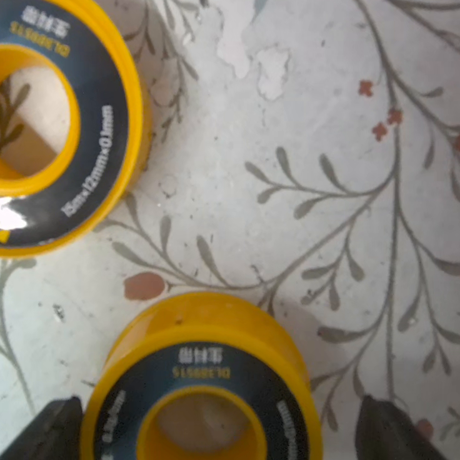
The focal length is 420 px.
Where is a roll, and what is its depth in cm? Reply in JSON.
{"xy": [200, 424], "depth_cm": 11.1}
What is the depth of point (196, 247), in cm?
10.9
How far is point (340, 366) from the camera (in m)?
0.111
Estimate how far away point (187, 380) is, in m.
0.089
